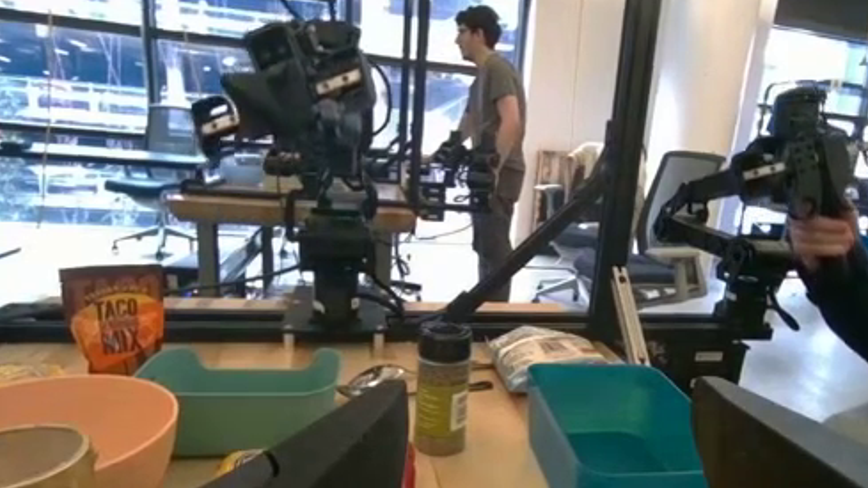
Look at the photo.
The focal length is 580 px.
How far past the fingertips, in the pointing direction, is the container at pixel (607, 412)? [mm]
379 mm more.
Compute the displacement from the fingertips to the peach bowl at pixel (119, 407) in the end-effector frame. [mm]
Go 284 mm to the left, 148 mm down and 255 mm forward.
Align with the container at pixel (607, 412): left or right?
Right, no doubt.
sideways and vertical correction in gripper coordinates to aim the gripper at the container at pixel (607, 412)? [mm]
The alignment correction needed for the container at pixel (607, 412) in the gripper's frame is 82 mm to the right and 224 mm down.
